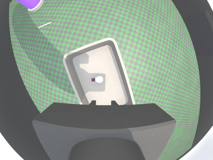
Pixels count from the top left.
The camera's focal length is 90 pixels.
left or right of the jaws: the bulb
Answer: Left.
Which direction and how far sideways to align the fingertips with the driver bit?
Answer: 228 millimeters to the left.
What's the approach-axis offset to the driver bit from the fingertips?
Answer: Roughly 159 millimeters.
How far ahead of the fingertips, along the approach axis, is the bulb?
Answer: Roughly 141 millimeters.
